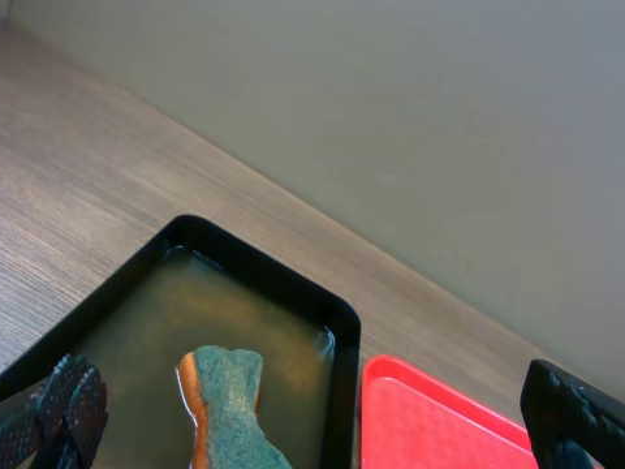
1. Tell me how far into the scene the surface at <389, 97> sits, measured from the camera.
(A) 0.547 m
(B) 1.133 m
(A) 0.547 m
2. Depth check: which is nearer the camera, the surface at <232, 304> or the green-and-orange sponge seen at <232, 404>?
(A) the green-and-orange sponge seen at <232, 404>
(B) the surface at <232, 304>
(A) the green-and-orange sponge seen at <232, 404>
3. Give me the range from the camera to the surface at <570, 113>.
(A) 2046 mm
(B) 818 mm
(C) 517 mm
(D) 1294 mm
(C) 517 mm
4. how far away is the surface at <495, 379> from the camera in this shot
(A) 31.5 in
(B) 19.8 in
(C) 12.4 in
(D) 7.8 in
(B) 19.8 in
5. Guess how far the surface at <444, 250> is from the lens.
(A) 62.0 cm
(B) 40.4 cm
(A) 62.0 cm
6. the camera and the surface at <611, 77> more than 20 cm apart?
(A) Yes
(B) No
(A) Yes
